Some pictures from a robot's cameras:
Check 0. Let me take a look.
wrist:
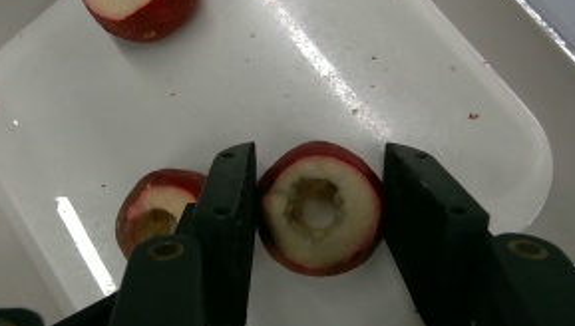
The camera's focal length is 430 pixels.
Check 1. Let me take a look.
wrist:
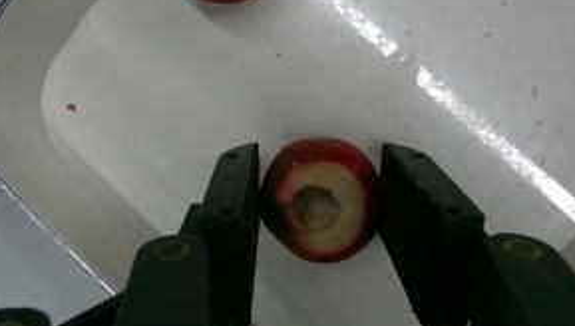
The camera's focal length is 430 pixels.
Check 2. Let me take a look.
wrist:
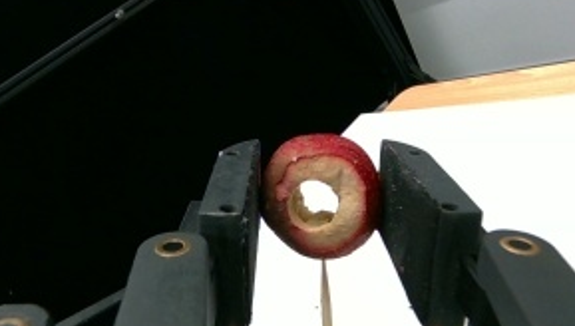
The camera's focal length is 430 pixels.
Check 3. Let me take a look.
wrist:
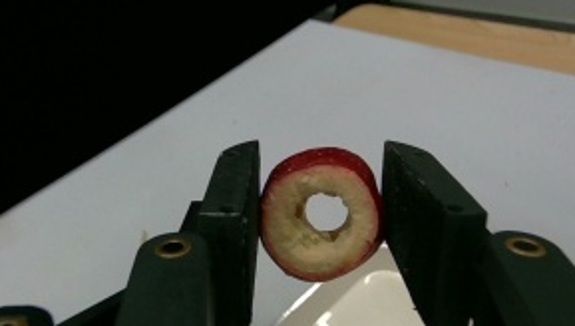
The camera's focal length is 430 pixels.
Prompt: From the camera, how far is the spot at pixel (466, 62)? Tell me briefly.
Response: Maybe 416 millimeters.

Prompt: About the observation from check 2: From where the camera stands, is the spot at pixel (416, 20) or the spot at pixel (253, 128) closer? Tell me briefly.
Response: It looks like the spot at pixel (253, 128) is nearer.

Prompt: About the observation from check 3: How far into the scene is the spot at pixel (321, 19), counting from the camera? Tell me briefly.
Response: Estimated at 1480 millimeters.

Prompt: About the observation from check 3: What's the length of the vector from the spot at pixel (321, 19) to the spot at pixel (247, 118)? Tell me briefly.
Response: Around 1129 millimeters.

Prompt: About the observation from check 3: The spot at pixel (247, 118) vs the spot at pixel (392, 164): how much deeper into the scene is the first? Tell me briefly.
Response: Just about 365 millimeters.

